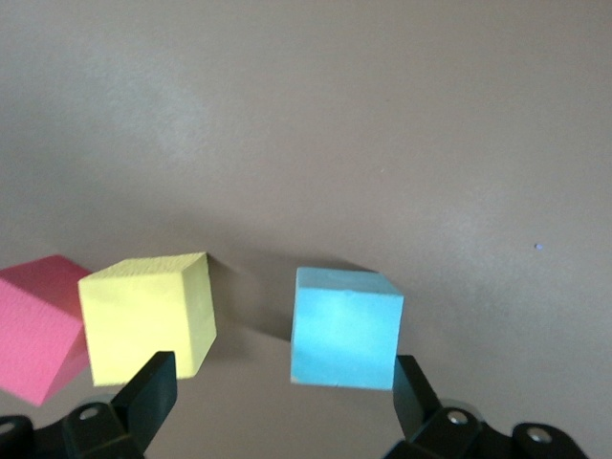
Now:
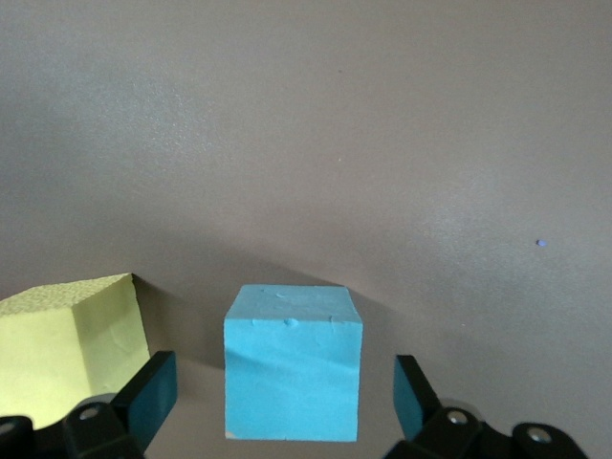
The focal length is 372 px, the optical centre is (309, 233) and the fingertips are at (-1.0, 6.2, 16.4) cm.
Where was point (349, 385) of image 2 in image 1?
[389, 345]
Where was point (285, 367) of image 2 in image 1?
[341, 328]
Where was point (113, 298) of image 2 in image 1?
[198, 270]
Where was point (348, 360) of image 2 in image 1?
[390, 325]
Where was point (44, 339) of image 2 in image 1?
[158, 296]
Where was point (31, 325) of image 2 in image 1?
[148, 284]
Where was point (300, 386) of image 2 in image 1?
[352, 343]
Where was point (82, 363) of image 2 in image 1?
[185, 317]
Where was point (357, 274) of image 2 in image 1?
[389, 264]
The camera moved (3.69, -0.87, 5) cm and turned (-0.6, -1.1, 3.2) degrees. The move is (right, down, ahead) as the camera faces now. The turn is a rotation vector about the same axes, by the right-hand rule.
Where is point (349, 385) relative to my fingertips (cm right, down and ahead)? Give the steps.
In image 1: (389, 345)
Lens distortion: small
Corrected for the turn = (389, 345) rotated by (0.6, 1.1, -3.2) degrees = (402, 336)
Disparity in x = 402 - 349 = 53 px
Pixels from centre = 402 - 309 = 93 px
Depth = (focal length · move right - pixels from centre · move ahead) / disparity = (372 · 3.69 - 93 · 5) / 53 = (1372.68 - 465) / 53 = 907.68 / 53 = 17.1 cm
Right of the camera = (x - centre x) · depth / focal length = (349 - 309) · 17.1 / 372 = 1.8 cm
Down from the camera = (y - centre y) · depth / focal length = (385 - 233) · 17.1 / 372 = 7.0 cm
Offset = (right, down, depth) - fingertips = (1.8, 7.0, 17.1) - (-1.0, 6.2, 16.4) = (2.8, 0.8, 0.7) cm
Would the fingertips close on that exact spot? maybe
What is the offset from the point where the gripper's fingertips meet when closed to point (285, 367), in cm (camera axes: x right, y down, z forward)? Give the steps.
In image 1: (341, 328)
Lens distortion: small
Corrected for the turn = (341, 328) rotated by (0.6, 1.1, -3.2) degrees = (353, 322)
Disparity in x = 353 - 285 = 68 px
Pixels from centre = 353 - 309 = 44 px
Depth = (focal length · move right - pixels from centre · move ahead) / disparity = (372 · 3.69 - 44 · 5) / 68 = (1372.68 - 220) / 68 = 1152.68 / 68 = 17.0 cm
Right of the camera = (x - centre x) · depth / focal length = (285 - 309) · 17.0 / 372 = -1.1 cm
Down from the camera = (y - centre y) · depth / focal length = (367 - 233) · 17.0 / 372 = 6.1 cm
Offset = (right, down, depth) - fingertips = (-1.1, 6.1, 17.0) - (-1.0, 6.2, 16.4) = (-0.1, -0.1, 0.6) cm
Would the fingertips close on that exact spot? yes
